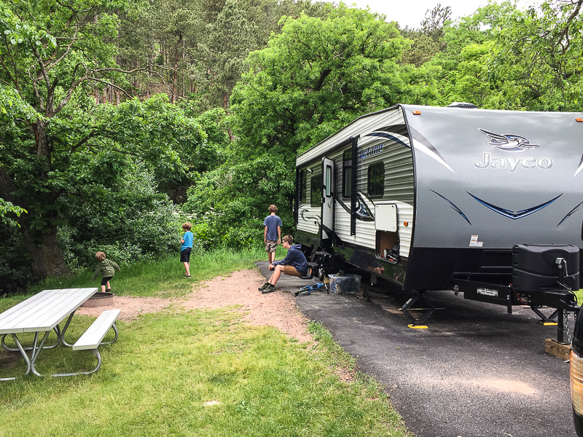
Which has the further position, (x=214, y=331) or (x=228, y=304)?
(x=228, y=304)

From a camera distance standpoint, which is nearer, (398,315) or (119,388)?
(119,388)

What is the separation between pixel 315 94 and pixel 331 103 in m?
0.71

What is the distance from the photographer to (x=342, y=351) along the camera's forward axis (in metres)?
5.08

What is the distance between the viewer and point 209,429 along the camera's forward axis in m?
3.52

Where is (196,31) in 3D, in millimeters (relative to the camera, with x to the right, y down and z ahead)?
(-6536, -12846, 31375)

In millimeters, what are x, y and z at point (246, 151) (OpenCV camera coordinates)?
(-1850, -2752, 18844)

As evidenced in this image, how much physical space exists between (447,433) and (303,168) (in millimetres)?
9213

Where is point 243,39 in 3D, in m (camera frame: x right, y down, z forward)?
(-3.15, -11.79, 30.09)

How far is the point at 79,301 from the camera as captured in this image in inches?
220

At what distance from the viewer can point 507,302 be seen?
5.42m

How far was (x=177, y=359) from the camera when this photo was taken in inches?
203

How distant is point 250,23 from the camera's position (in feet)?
104

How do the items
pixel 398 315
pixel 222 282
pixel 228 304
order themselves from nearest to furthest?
pixel 398 315, pixel 228 304, pixel 222 282

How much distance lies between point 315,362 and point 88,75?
1090cm

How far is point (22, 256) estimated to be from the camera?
13617mm

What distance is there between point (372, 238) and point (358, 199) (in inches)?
34.9

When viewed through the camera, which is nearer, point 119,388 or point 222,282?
point 119,388

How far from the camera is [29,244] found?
487 inches

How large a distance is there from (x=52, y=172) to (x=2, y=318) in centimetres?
709

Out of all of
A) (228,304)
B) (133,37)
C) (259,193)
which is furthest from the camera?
(133,37)

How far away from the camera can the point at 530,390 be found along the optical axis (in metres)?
4.04

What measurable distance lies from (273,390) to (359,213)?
161 inches
